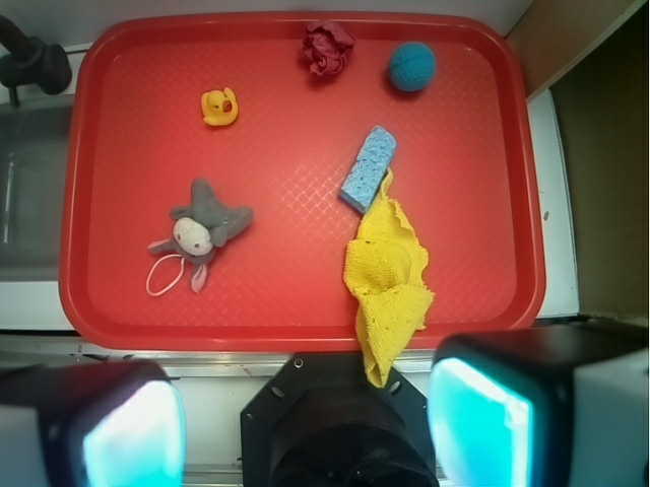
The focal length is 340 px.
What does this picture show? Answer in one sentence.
It shows a red tray with a few small toys, balls, a sponge and a cloth on it, seen from above by a gripper's camera.
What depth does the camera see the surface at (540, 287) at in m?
0.30 metres
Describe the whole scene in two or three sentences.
A red tray holds a small yellow rubber duck, a grey plush toy with a white face, a crumpled dark red ball, a blue textured ball, a blue sponge and a yellow cloth. The cloth hangs over the tray's near edge. Dark gripper parts with bright cyan-white glowing areas show at the bottom of the view.
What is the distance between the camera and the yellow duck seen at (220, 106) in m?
0.30 metres
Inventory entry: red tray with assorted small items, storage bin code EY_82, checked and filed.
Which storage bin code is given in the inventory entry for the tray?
Bin code EY_82
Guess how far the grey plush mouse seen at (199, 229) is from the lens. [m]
0.27 metres
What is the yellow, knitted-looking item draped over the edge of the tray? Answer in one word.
Cloth
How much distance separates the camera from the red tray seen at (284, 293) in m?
0.30 metres
